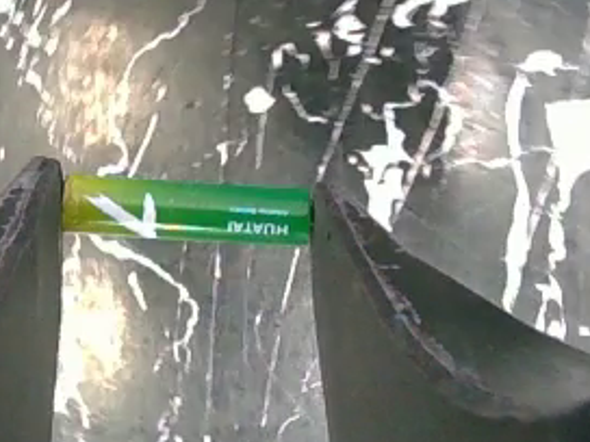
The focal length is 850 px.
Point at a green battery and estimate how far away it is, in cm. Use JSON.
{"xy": [144, 213], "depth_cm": 12.3}
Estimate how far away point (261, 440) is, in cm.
7.1
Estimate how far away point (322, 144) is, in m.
0.223
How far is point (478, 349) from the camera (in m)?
0.074
